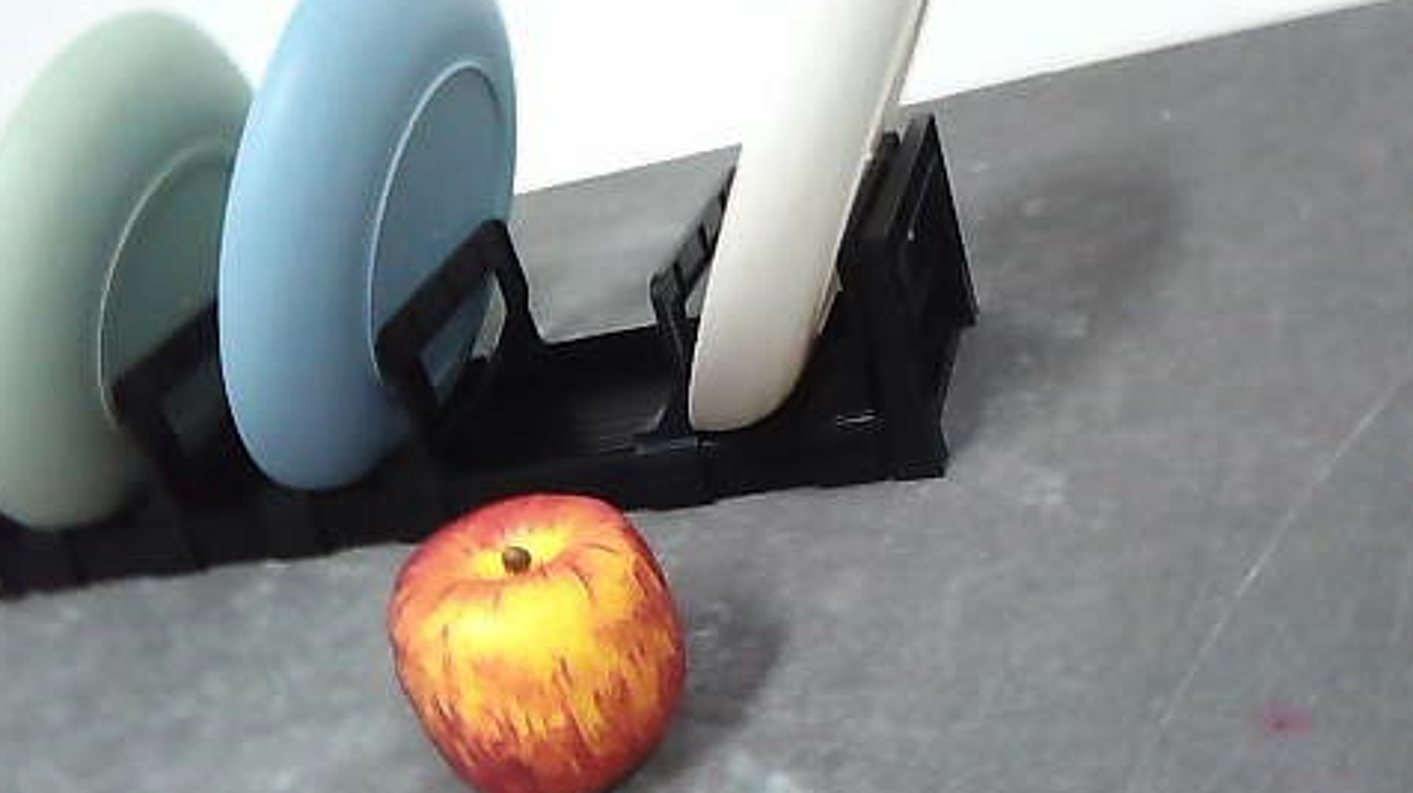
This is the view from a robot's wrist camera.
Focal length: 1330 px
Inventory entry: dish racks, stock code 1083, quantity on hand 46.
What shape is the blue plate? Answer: Round, with a curved rim
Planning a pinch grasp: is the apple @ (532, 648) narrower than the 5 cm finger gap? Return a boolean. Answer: False
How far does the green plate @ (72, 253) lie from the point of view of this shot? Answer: Roughly 43.3 cm.
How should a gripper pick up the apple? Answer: Gently, around its sides
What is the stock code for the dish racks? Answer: The stock code for the dish racks is 1083.
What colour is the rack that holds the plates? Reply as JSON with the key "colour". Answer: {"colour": "black"}
